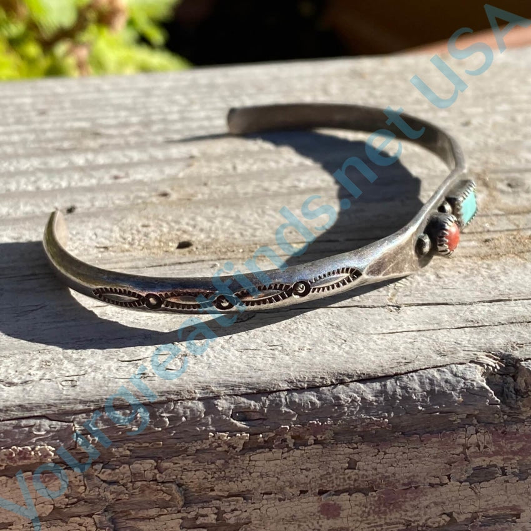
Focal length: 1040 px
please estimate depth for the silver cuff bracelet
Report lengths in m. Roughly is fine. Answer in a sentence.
The range from the camera to the silver cuff bracelet is 0.13 meters.

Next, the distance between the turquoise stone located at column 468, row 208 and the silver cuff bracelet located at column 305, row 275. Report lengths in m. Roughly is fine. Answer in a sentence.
The estimated distance from the silver cuff bracelet located at column 305, row 275 to the turquoise stone located at column 468, row 208 is 0.03 meters.

